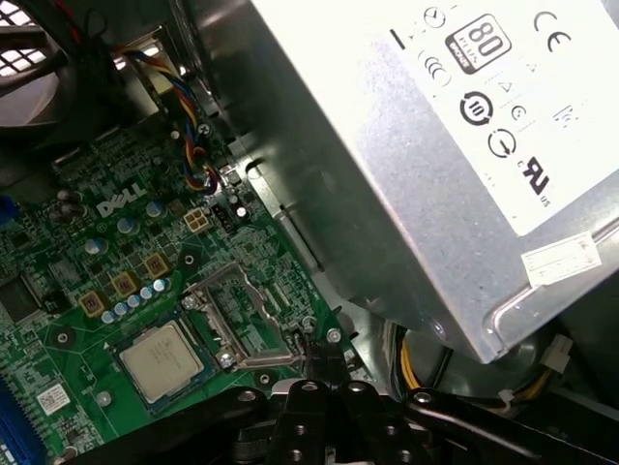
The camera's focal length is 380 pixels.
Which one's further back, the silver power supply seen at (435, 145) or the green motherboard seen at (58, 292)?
The green motherboard, it's more distant.
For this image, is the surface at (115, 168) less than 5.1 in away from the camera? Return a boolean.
false
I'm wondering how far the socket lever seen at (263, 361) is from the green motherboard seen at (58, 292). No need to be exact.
My estimate is 4 in.
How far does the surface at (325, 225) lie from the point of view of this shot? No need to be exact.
Around 5 in.
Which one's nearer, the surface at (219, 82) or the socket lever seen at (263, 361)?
The surface at (219, 82) is closer.
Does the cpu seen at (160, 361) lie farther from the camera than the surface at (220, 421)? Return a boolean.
true
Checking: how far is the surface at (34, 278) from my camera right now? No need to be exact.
8 in or so.
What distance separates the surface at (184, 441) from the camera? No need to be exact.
Approximately 3 in.
